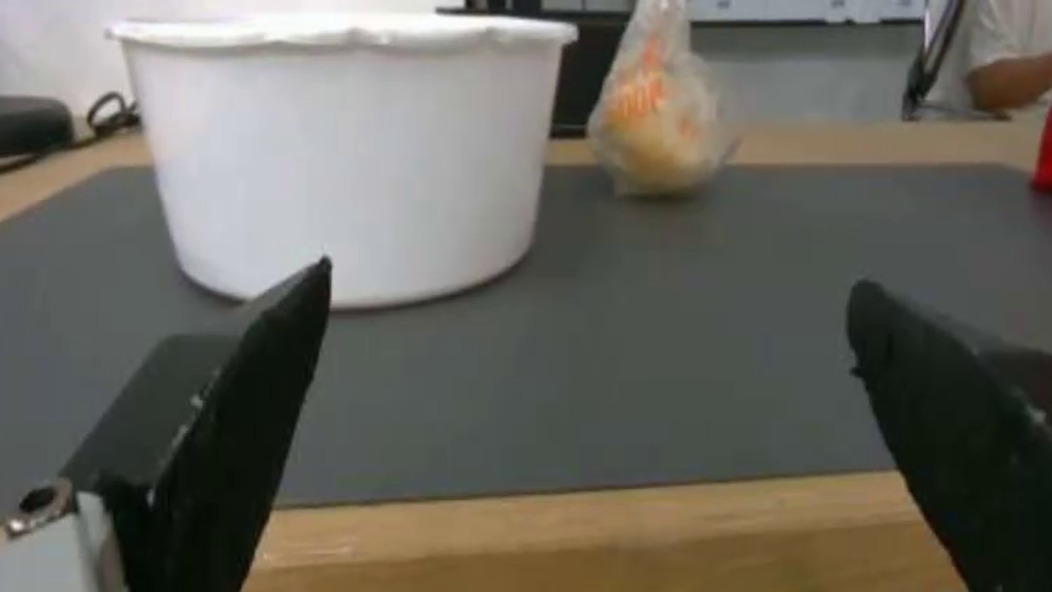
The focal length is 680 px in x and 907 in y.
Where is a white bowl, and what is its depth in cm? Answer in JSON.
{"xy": [376, 142], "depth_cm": 26.6}
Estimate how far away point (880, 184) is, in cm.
52.8
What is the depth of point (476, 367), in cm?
26.1
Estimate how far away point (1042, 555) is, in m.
0.08
